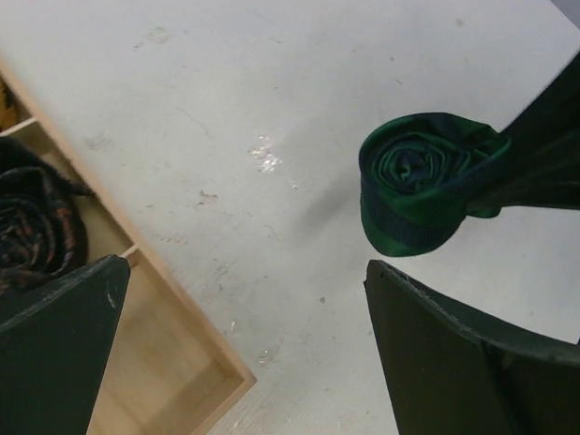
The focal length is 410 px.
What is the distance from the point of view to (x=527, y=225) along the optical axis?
45.0cm

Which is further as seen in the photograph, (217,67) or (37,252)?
(217,67)

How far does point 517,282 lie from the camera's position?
42.1cm

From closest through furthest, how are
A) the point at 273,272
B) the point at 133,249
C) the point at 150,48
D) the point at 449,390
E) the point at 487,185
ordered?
the point at 449,390 → the point at 487,185 → the point at 133,249 → the point at 273,272 → the point at 150,48

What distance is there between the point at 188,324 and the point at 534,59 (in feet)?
1.787

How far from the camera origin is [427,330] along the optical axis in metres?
0.096

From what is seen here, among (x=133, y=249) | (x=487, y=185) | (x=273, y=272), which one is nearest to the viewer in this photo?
(x=487, y=185)

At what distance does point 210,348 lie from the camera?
0.948 ft

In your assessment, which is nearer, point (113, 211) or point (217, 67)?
point (113, 211)

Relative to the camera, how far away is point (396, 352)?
0.117 metres

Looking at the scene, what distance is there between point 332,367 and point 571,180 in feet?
0.681

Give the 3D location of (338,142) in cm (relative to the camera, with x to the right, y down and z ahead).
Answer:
(4.6, -7.2, 39.6)

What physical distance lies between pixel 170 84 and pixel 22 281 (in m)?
0.210

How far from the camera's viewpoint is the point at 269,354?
31.1 cm

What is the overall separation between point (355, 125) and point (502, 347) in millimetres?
357

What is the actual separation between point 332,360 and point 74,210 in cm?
22.3

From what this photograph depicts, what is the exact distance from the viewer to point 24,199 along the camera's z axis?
0.231 metres

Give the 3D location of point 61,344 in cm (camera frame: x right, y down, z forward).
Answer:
(-5.8, 3.2, 9.7)

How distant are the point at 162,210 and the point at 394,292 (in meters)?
0.237

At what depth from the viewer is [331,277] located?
0.350m

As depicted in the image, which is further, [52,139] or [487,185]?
[52,139]

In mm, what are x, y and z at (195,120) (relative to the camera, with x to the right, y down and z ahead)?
(-83, -84, 349)

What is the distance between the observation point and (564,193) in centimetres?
23.3
